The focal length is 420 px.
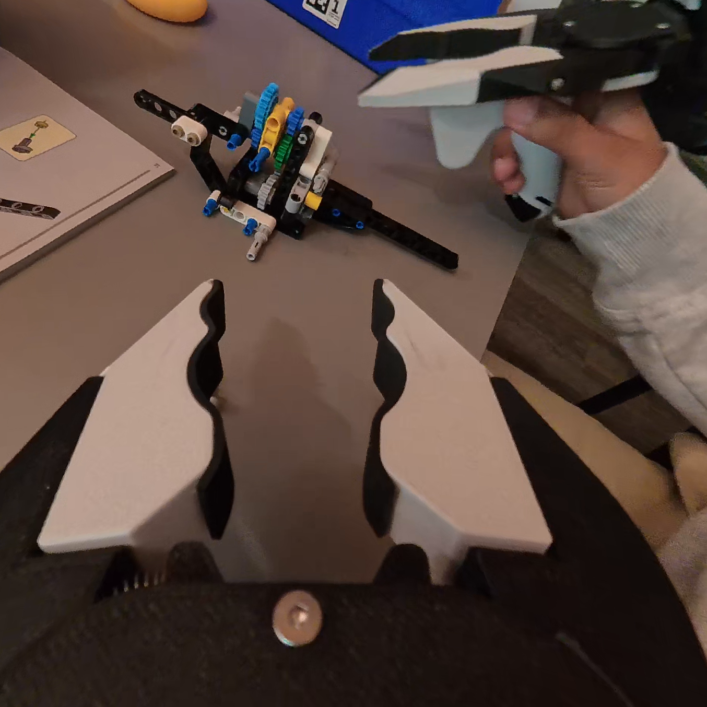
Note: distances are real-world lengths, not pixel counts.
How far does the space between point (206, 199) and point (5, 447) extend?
156 mm

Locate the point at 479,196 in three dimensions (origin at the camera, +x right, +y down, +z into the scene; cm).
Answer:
(10.0, -13.0, 35.3)

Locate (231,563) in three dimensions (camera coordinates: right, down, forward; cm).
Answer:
(-4.4, 7.3, 14.7)

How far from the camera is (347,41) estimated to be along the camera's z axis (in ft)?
1.26

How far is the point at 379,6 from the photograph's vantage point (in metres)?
0.35

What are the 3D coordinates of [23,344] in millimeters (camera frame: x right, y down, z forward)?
(-128, -4, 149)

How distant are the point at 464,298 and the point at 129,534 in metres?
0.25

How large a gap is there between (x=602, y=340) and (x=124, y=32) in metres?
1.77

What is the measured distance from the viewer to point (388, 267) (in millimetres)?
261

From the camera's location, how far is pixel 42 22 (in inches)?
9.45

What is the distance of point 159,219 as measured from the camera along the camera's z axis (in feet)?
0.67

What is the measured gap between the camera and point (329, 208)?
0.812ft

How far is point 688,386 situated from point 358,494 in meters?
0.25

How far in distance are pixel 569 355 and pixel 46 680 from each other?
5.494ft

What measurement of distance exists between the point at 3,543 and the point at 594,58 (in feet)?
0.94

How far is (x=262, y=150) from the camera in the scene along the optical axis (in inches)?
8.14

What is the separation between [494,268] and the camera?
12.09 inches

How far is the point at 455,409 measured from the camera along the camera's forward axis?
0.09 metres
